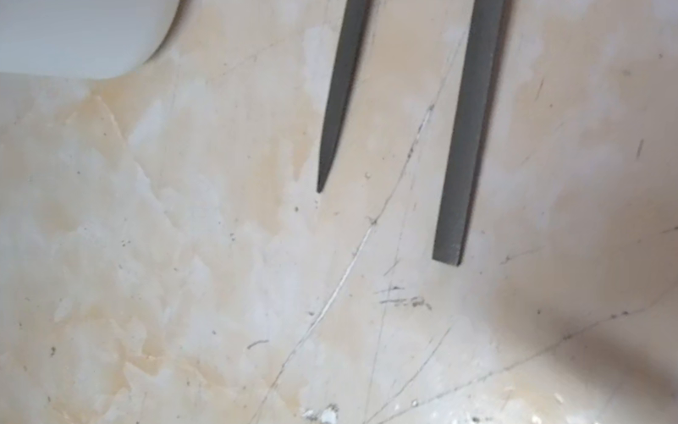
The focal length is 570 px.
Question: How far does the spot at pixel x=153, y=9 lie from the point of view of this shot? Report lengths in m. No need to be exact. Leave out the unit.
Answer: 0.20

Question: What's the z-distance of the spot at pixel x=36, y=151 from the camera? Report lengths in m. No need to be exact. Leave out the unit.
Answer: 0.29

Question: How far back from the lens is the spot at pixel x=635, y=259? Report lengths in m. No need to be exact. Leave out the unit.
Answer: 0.11

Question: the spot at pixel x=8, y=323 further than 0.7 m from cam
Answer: no

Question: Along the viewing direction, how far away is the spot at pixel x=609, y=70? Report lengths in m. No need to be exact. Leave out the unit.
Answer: 0.11

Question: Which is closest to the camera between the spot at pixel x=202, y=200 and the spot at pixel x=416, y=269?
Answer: spot at pixel x=416, y=269

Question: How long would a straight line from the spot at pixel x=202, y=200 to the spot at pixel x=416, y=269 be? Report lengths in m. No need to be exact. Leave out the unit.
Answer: 0.09

